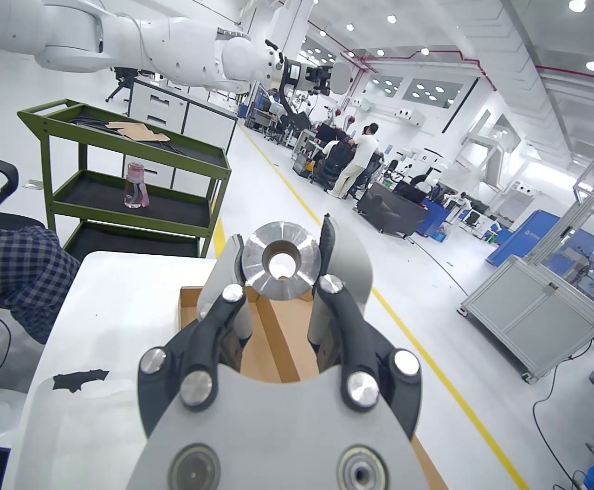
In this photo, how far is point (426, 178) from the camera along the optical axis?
302.9 cm

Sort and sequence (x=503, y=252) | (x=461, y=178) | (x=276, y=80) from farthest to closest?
(x=461, y=178) > (x=503, y=252) > (x=276, y=80)

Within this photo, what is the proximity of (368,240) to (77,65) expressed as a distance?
2.873 meters

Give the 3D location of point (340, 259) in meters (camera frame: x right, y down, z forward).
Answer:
(0.023, 0.010, 0.104)

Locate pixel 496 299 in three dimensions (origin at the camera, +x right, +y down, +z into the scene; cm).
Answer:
(188.9, 56.6, 190.3)

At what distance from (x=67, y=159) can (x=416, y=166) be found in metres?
4.078

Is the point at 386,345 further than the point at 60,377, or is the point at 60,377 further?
the point at 60,377

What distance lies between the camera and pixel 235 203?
7.560 ft

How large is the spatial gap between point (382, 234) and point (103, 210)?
3137 mm

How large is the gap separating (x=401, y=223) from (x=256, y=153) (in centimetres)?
289.3

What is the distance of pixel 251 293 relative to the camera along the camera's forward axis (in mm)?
602

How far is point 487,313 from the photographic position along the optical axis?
1951 mm

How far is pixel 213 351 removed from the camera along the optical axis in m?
0.069

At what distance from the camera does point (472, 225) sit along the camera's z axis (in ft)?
17.327

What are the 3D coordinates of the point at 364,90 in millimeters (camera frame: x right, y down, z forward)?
(2191, -4288, 6293)

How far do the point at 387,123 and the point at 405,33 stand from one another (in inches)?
78.25

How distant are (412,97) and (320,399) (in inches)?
279.25

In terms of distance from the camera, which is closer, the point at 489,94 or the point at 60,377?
the point at 60,377

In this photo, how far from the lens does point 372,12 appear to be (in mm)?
3941

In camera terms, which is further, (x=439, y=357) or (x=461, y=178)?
(x=461, y=178)

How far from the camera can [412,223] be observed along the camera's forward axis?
3327 millimetres

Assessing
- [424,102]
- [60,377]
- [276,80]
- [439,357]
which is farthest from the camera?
[424,102]

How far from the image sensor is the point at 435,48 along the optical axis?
416.8 centimetres
